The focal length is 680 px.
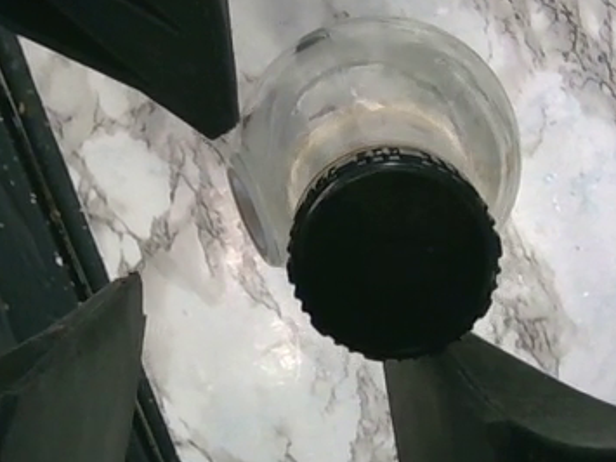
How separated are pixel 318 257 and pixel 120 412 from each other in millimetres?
62

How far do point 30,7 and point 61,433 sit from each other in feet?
0.39

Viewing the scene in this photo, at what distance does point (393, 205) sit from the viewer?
0.288 ft

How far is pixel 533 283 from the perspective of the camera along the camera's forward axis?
0.35 metres

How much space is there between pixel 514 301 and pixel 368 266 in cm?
28.2

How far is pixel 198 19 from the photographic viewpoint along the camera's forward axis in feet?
0.56

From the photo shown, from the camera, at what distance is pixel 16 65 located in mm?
342

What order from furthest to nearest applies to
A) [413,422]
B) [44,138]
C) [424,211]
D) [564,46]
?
[44,138] > [564,46] > [413,422] > [424,211]

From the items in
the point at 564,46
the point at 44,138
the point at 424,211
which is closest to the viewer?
the point at 424,211

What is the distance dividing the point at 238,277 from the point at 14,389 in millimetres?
273

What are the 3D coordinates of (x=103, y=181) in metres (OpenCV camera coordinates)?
(-0.107, -0.026, 0.352)

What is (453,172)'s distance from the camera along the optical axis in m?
0.09

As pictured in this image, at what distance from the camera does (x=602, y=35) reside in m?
0.32

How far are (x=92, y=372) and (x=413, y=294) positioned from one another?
55mm

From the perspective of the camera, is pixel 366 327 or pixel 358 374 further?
pixel 358 374

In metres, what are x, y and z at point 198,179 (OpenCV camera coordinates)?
(-0.056, -0.026, 0.349)

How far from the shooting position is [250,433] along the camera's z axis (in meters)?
0.38

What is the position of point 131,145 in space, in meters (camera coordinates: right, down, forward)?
(-0.091, -0.044, 0.347)

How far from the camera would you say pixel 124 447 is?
0.13 m

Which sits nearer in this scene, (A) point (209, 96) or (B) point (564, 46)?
(A) point (209, 96)

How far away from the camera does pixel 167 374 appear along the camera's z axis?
37.4 centimetres

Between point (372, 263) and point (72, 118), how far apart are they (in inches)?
11.54

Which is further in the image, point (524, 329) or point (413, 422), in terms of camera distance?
point (524, 329)
